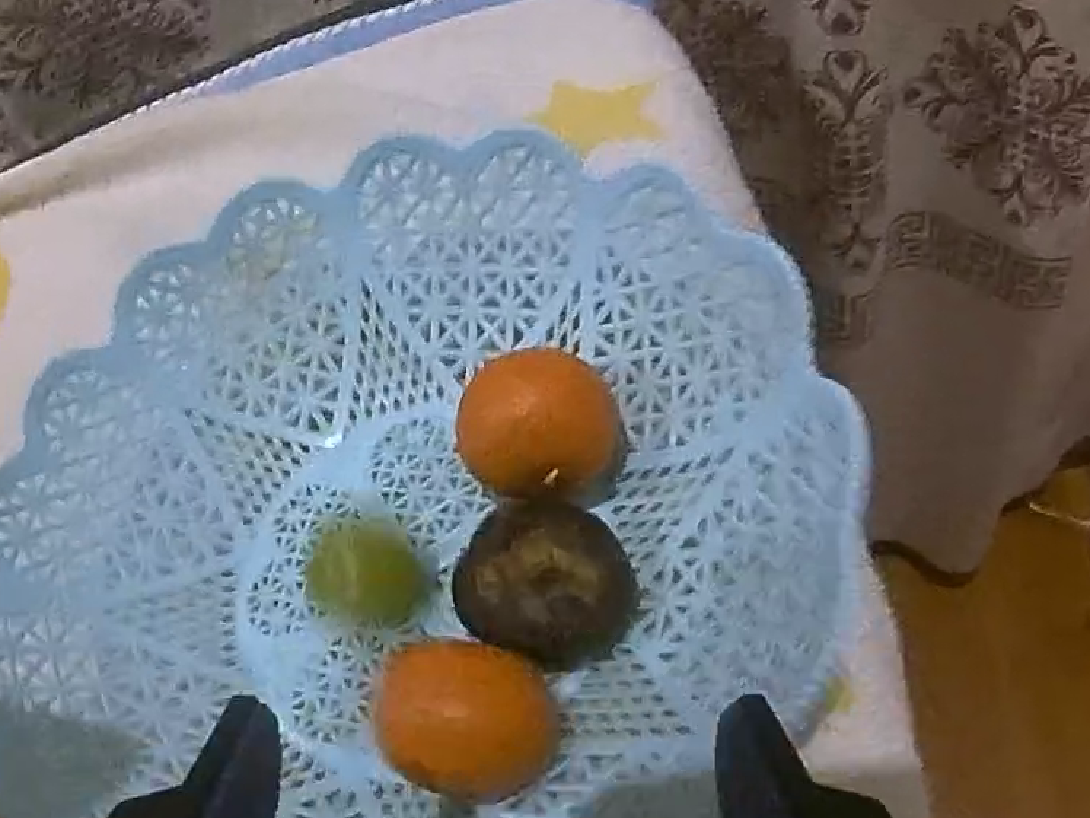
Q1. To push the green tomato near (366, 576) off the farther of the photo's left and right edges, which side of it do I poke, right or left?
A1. left

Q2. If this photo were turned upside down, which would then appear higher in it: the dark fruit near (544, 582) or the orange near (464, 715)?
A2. the orange

